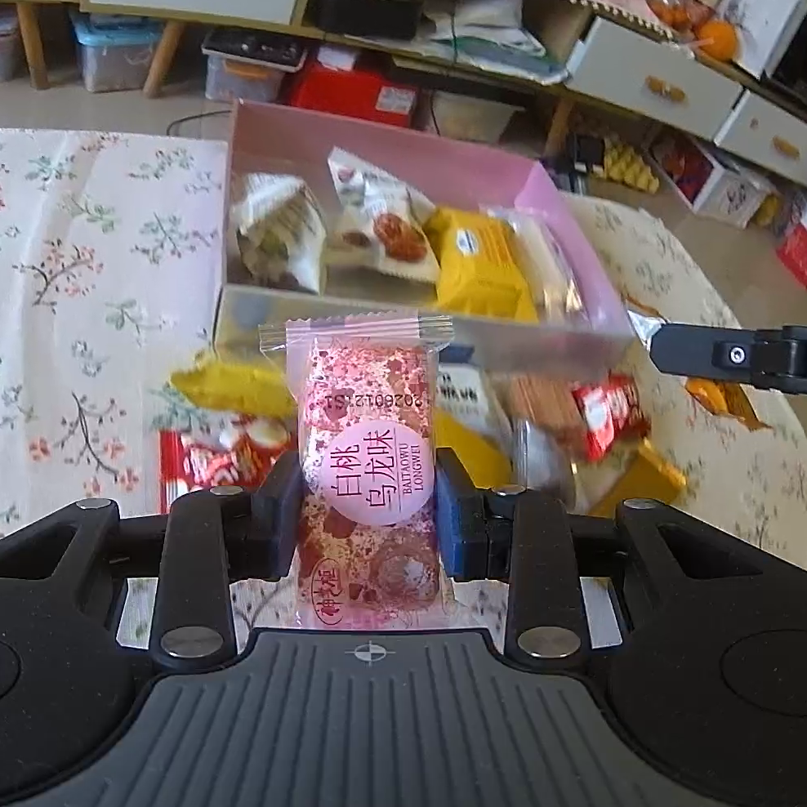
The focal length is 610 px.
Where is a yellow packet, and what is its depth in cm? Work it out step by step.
Location: (250, 389)
Edges: (230, 412), (238, 362)
Apparent size = √((238 - 230)² + (412 - 362)²) = 51 px
Actual size ≈ 2.1 cm
Depth = focal length × actual size / apparent size = 610 × 2.1 / 51 = 25.1 cm
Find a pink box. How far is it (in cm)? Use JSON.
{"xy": [273, 138], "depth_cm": 43.4}
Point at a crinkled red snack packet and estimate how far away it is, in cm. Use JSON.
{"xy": [613, 415], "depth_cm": 32.6}
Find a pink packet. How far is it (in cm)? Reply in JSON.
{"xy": [359, 374], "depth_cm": 14.5}
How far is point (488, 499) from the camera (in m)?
0.109
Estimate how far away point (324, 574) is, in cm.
12.4
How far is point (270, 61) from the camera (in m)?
1.030
